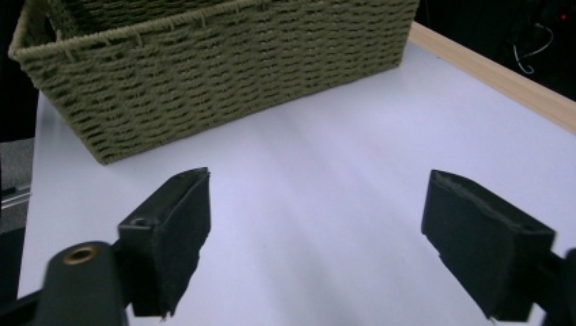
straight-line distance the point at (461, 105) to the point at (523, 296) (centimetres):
32.6
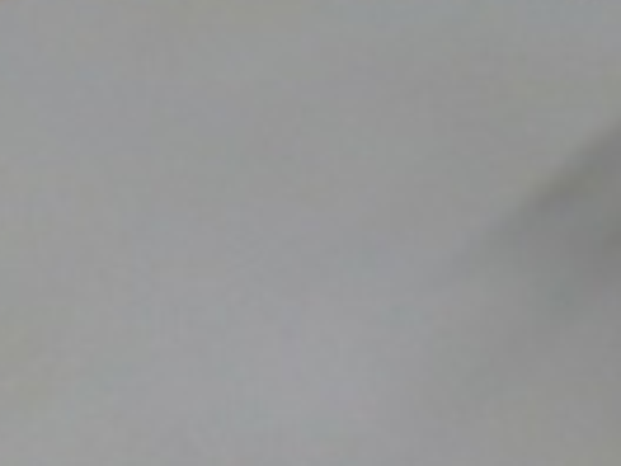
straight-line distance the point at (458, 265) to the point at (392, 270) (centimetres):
2.7
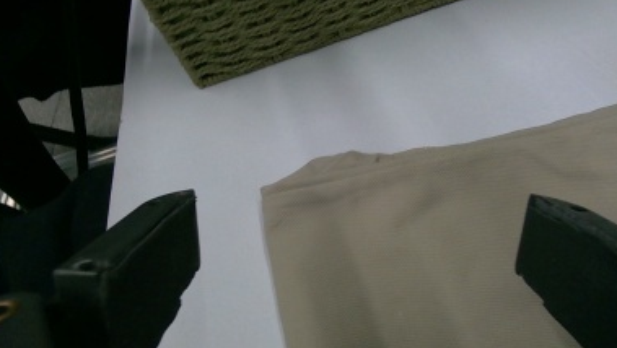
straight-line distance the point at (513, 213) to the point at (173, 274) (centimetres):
14.5
